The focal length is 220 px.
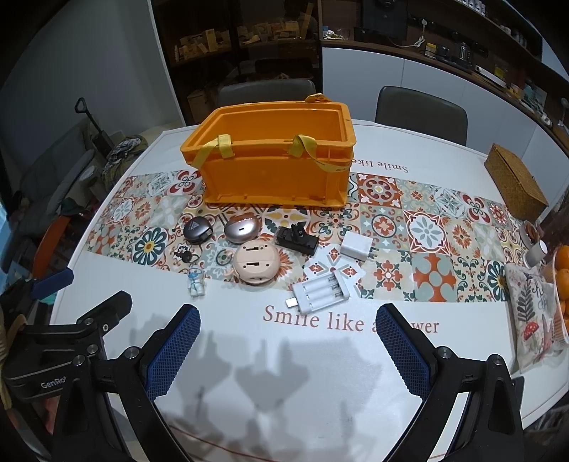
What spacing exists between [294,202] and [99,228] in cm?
54.6

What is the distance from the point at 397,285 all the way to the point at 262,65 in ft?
4.870

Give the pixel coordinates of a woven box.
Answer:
[517, 187]

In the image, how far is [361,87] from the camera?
0.810 metres

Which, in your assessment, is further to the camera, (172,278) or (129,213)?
(129,213)

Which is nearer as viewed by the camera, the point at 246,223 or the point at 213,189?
the point at 246,223

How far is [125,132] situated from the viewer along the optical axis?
1.433 m

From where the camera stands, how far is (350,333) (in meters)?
0.284

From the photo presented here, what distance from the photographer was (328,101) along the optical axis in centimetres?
38.9

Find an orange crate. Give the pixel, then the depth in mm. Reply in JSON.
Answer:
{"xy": [274, 171], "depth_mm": 352}

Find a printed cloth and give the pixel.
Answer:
(533,313)

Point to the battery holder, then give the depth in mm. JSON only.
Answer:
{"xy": [322, 291], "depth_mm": 315}

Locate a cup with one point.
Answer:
(535, 249)

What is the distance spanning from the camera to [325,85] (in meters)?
0.830

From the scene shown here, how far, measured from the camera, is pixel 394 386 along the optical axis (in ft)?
0.762

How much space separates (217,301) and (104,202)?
0.546 metres

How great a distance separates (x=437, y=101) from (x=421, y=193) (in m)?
0.450

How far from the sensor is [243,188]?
0.405 metres

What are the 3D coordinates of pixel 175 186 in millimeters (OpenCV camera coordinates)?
(-289, -151, 497)

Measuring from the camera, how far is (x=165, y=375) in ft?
0.231

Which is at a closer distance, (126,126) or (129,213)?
(129,213)

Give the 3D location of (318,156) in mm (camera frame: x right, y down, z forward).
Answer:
(46, -132, 309)
